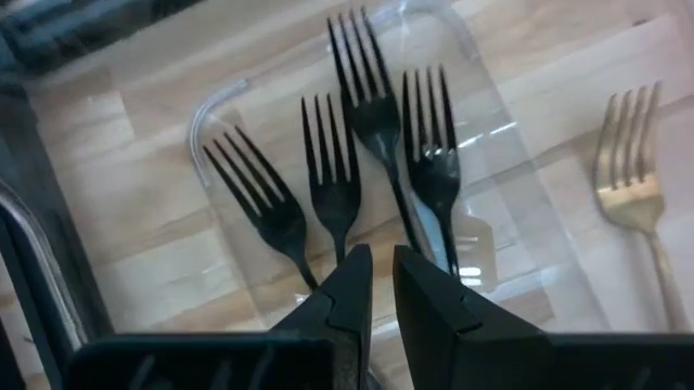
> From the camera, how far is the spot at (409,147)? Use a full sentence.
The scene depth at the spot at (409,147) is 16.2 centimetres.
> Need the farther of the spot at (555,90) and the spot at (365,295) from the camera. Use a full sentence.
Comparing the spot at (365,295) and the spot at (555,90), the more distant object is the spot at (555,90).
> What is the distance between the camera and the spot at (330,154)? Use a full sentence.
The scene depth at the spot at (330,154) is 16.7 centimetres.
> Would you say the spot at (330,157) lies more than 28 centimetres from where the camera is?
no
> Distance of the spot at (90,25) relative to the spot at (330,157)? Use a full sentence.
The actual distance between the spot at (330,157) and the spot at (90,25) is close to 12.7 centimetres.
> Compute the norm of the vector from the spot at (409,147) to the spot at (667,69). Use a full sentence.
Between the spot at (409,147) and the spot at (667,69), the distance is 12.2 centimetres.
